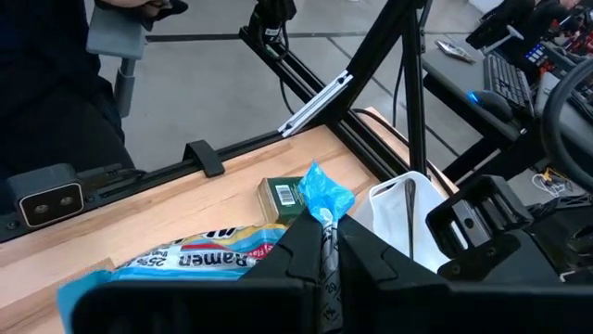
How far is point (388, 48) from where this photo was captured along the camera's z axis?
17.63 inches

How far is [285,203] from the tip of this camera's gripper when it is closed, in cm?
26.9

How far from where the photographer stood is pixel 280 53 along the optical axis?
2.245ft

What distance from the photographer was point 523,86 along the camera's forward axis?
1040 mm

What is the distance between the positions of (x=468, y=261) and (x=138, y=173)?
336mm

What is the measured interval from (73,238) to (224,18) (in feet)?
8.776

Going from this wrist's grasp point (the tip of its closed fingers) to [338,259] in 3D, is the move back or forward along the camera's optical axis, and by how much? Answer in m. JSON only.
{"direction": "back", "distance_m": 0.026}

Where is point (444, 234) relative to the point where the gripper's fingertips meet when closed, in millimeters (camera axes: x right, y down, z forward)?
(93, 28, 101)

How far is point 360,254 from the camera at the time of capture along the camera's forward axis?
69mm

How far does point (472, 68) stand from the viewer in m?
1.074

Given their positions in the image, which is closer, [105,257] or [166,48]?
[105,257]

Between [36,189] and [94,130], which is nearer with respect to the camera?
[36,189]

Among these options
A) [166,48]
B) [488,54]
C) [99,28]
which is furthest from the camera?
[166,48]

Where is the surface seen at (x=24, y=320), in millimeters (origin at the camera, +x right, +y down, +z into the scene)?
(-213, 119, 235)

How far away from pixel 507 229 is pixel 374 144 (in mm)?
418

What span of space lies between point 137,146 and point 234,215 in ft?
3.958

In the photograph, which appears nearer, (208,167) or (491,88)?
(208,167)

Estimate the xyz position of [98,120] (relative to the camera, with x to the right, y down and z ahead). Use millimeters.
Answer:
(-395, -96, 595)

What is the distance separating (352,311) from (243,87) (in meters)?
2.040

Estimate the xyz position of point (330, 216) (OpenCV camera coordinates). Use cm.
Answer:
(1.0, 1.5, 9.3)

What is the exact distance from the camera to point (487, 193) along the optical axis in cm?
19.3

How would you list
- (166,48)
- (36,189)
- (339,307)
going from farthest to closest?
(166,48), (36,189), (339,307)

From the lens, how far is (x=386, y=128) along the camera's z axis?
0.668m

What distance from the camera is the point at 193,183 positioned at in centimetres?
37.6

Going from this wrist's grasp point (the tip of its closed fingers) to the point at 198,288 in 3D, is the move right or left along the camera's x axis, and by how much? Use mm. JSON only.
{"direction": "left", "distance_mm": 22}

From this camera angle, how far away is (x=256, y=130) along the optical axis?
177.4 centimetres

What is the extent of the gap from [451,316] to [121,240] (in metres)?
0.332
